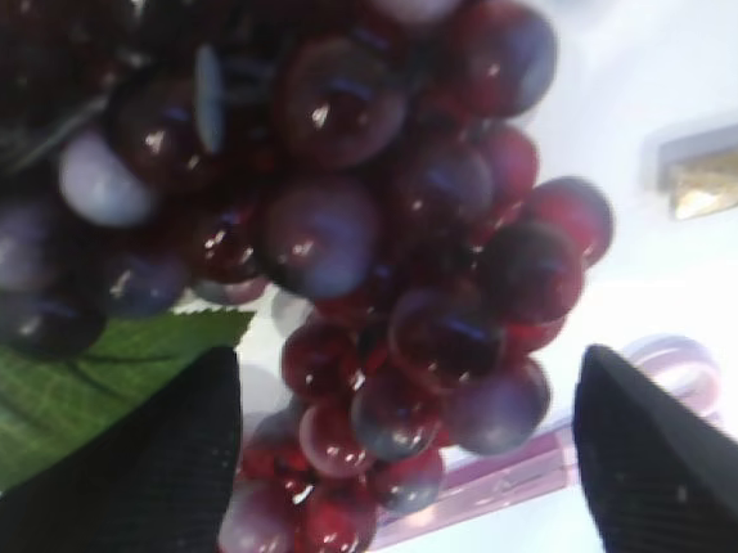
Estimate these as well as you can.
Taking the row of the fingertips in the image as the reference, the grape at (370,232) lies above it.
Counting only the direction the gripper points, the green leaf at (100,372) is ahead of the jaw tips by 0.8 cm.
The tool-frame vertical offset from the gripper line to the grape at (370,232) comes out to 4.0 cm up.
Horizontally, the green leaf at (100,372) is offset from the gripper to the left.
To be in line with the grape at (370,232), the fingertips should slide 0.6 cm left.
